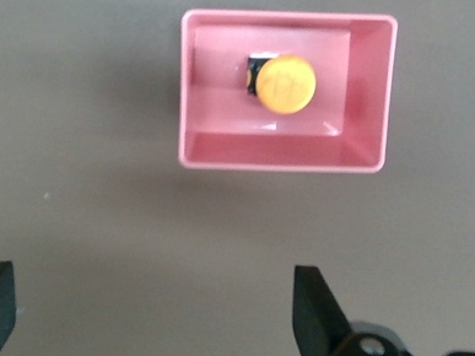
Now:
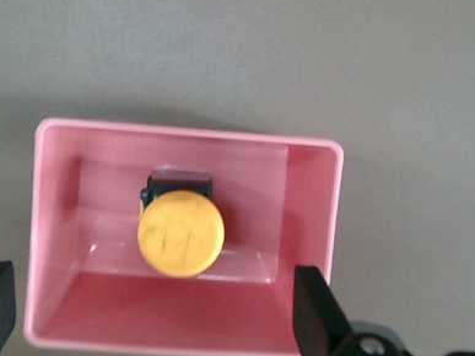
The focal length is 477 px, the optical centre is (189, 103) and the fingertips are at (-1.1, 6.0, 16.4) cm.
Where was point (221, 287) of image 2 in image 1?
[302, 138]
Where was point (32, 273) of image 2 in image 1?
[184, 118]
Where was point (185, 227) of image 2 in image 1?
[290, 78]
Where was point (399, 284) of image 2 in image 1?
[436, 134]
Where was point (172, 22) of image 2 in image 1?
out of view
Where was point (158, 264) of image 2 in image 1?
[271, 105]
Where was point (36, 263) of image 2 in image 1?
[186, 111]
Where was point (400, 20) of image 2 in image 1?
out of view
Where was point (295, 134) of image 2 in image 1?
[361, 13]
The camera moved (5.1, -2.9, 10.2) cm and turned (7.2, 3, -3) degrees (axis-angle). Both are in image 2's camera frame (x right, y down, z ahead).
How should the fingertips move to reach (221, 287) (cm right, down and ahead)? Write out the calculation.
Same point in image 1: (302, 138)
Lens distortion: small
Corrected for the turn = (302, 138) rotated by (-7.2, -3, 3) degrees = (274, 204)
Disparity in y = 204 - 287 = -83 px
Pixels from centre = 204 - 103 = 101 px
Depth = (focal length * move down - pixels from centre * move ahead) / disparity = (477 * (-2.9) - 101 * 10.2) / (-83) = (-1383.3 - 1030.2) / (-83) = -2413.5 / (-83) = 29.1 cm
Right of the camera = (x - centre x) * depth / focal length = (221 - 189) * 29.1 / 477 = 2.0 cm
Down from the camera = (y - centre y) * depth / focal length = (287 - 103) * 29.1 / 477 = 11.2 cm
From the fingertips = (right, down, depth) - fingertips = (2.0, 11.2, 29.1) - (-1.1, 6.0, 16.4) = (3.1, 5.2, 12.7) cm
Would the fingertips close on that exact spot? no
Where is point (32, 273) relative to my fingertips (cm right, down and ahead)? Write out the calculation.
Same point in image 1: (184, 118)
Lens distortion: small
Corrected for the turn = (184, 118) rotated by (-7.2, -3, 3) degrees = (156, 178)
Disparity in x = 156 - 32 = 124 px
Pixels from centre = 156 - 189 = -33 px
Depth = (focal length * move right - pixels from centre * move ahead) / disparity = (477 * 5.1 - (-33) * 10.2) / 124 = (2432.7 - (-336.6)) / 124 = 2769.3 / 124 = 22.3 cm
Right of the camera = (x - centre x) * depth / focal length = (32 - 189) * 22.3 / 477 = -7.3 cm
Down from the camera = (y - centre y) * depth / focal length = (273 - 103) * 22.3 / 477 = 7.9 cm
From the fingertips = (right, down, depth) - fingertips = (-7.3, 7.9, 22.3) - (-1.1, 6.0, 16.4) = (-6.2, 1.9, 5.9) cm
Would the fingertips close on that exact spot? no
